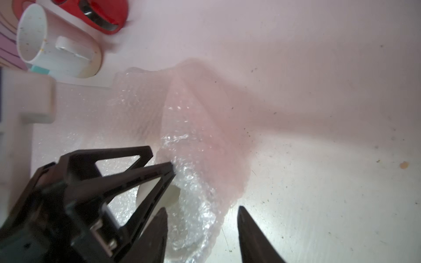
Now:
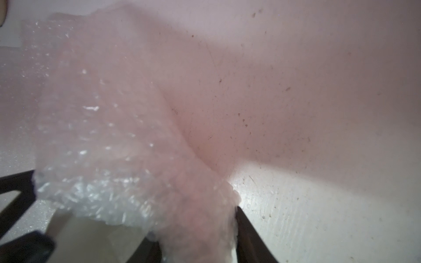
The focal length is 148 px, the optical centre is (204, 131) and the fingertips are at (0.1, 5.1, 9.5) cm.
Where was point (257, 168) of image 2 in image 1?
[257, 165]
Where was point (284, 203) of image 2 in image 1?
[277, 190]
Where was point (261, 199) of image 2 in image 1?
[261, 187]
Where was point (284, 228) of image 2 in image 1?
[278, 210]
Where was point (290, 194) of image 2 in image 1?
[281, 183]
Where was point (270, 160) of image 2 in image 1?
[266, 160]
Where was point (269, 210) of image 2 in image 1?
[267, 196]
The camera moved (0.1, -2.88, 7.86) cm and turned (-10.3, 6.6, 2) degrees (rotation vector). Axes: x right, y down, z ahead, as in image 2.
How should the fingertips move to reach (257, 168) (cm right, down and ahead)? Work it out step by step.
Same point in image 1: (257, 165)
Lens distortion: small
Without the rotation = (257, 165) rotated by (10.3, -6.6, -2) degrees = (238, 136)
Parallax in y = 136 - 168 = -32 px
Pixels from centre = 136 - 131 = 5 px
Depth = (focal length · move down - pixels from centre · move ahead) / parallax = (148 · (-2.88) - 5 · 7.86) / (-32) = (-426.24 - 39.3) / (-32) = -465.54 / (-32) = 14.5 cm
Right of the camera ≈ 5.1 cm
Down from the camera ≈ 3.4 cm
Offset = (right, down, depth) - fingertips = (5.1, 3.4, 14.5) - (0.1, 5.1, 9.5) = (5.0, -1.7, 5.0) cm
Between the fingers? no
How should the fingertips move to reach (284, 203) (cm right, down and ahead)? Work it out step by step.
Same point in image 1: (277, 190)
Lens distortion: small
Without the rotation = (277, 190) rotated by (10.3, -6.6, -2) degrees = (255, 157)
Parallax in y = 157 - 203 = -46 px
Pixels from centre = 157 - 131 = 26 px
Depth = (focal length · move down - pixels from centre · move ahead) / parallax = (148 · (-2.88) - 26 · 7.86) / (-46) = (-426.24 - 204.36) / (-46) = -630.6 / (-46) = 13.7 cm
Right of the camera ≈ 7.4 cm
Down from the camera ≈ 6.3 cm
Offset = (right, down, depth) - fingertips = (7.4, 6.3, 13.7) - (0.1, 5.1, 9.5) = (7.3, 1.2, 4.2) cm
Between the fingers? no
